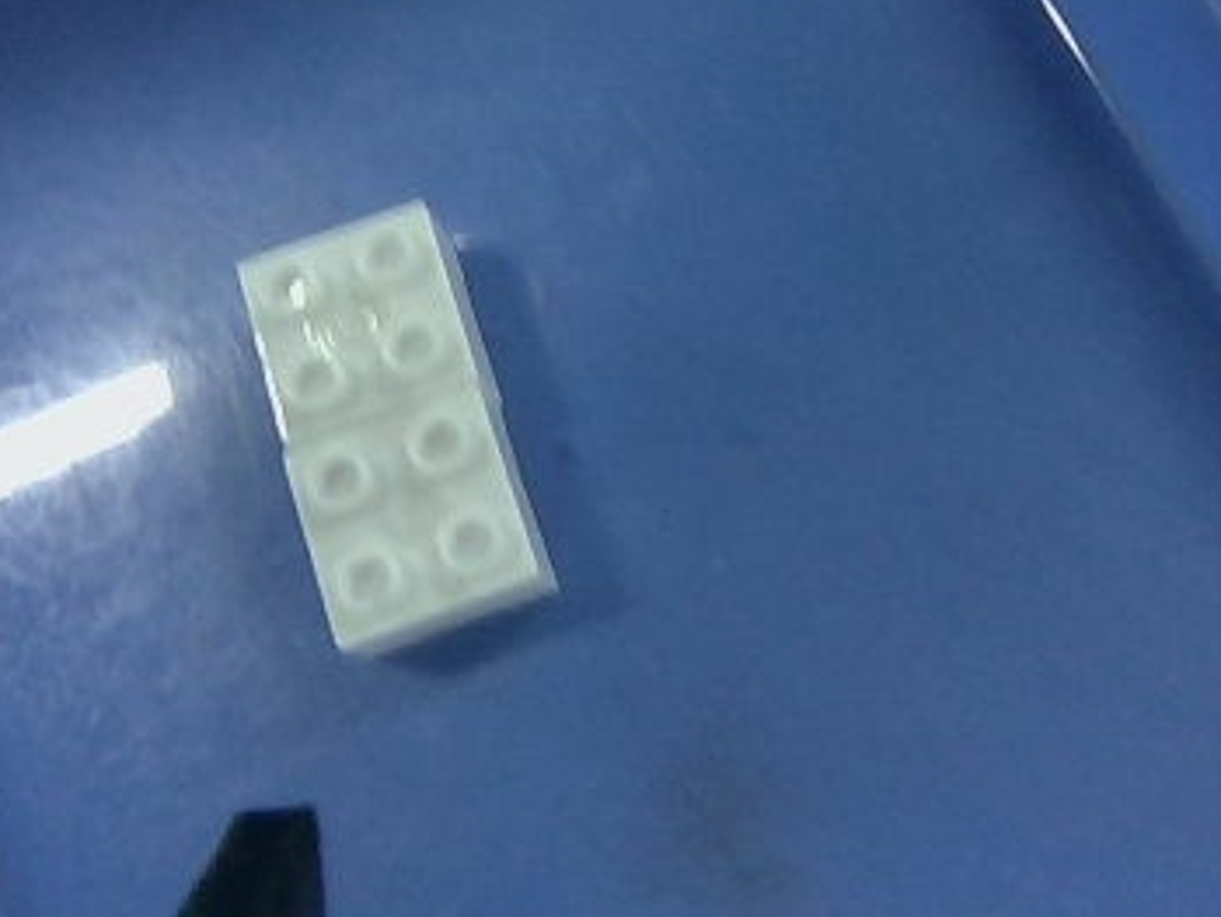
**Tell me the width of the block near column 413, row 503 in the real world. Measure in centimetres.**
3.4 centimetres.

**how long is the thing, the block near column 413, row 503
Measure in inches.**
2.6 inches.

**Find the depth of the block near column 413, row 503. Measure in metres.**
0.245 metres.

